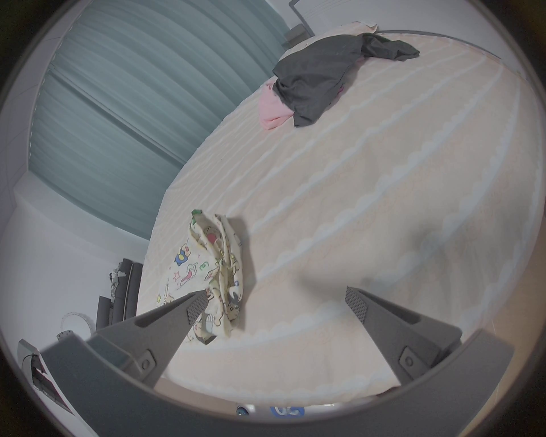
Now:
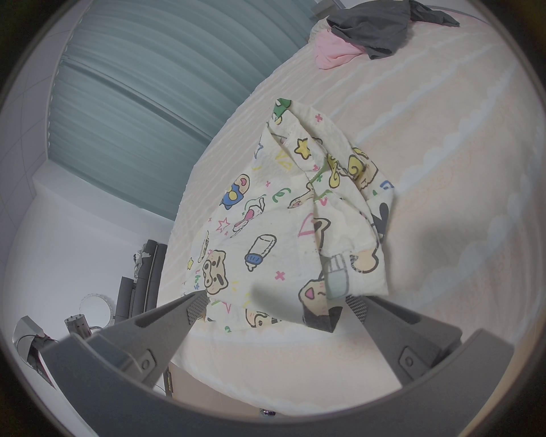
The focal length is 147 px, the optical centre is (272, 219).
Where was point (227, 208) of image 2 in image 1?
[178, 265]
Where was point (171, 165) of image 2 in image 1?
[146, 186]
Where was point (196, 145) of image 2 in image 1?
[170, 168]
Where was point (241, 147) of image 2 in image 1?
[198, 196]
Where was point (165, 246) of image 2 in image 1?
[139, 266]
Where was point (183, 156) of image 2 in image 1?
[157, 178]
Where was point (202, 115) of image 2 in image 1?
[175, 139]
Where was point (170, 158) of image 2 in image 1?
[144, 179]
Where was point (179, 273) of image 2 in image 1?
[153, 300]
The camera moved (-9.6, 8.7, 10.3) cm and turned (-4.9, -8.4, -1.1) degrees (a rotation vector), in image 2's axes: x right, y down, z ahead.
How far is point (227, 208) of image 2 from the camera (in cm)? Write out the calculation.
Match in image 1: (178, 265)
Lens distortion: too large to triangulate
Depth ≈ 21.3 cm
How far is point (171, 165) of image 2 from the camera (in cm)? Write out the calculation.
Match in image 1: (146, 186)
Lens distortion: too large to triangulate
Depth ≈ 148.8 cm
